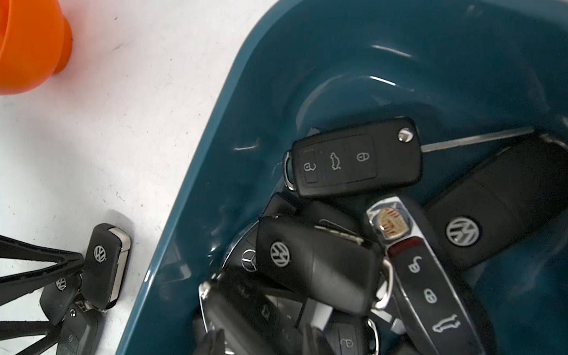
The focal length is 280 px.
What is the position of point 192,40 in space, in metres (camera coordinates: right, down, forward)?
(-0.066, -0.091, 0.195)

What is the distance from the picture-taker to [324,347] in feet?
0.269

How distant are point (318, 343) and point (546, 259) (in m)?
0.121

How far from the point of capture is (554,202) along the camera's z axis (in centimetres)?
12.4

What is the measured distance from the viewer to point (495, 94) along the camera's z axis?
0.427 ft

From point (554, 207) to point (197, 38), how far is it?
0.214 metres

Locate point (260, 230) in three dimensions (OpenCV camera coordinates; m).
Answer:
(-0.014, 0.028, 0.153)

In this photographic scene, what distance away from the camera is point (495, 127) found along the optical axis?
0.141 meters

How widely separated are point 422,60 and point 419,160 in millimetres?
43

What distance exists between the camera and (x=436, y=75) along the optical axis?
0.141 metres

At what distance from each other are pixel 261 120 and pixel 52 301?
24.8 cm

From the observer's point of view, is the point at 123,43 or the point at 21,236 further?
the point at 21,236

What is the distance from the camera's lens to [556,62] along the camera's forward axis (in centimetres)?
9.7

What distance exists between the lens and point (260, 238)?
0.152 meters

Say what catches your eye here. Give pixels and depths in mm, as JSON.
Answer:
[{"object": "storage box", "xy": [452, 19], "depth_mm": 102}]

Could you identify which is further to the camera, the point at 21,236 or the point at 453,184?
the point at 21,236

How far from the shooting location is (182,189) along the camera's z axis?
121mm

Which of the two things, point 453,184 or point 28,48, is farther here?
point 28,48
